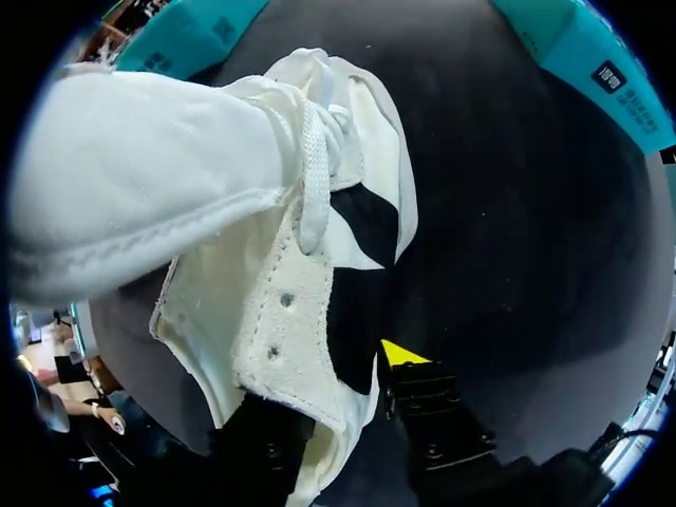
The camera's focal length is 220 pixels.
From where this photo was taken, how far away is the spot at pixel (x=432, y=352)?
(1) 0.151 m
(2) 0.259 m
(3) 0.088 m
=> 1
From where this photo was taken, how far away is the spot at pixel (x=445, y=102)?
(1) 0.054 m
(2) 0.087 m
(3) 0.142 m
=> 3
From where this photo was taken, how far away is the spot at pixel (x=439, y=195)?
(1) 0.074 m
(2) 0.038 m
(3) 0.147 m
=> 3
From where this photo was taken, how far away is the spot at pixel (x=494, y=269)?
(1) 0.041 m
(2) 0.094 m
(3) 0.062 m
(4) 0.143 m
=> 4
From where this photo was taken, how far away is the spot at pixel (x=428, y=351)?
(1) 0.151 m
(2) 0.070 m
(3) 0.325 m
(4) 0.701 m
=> 1
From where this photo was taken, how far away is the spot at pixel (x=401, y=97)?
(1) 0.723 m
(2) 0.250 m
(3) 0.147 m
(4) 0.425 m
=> 3
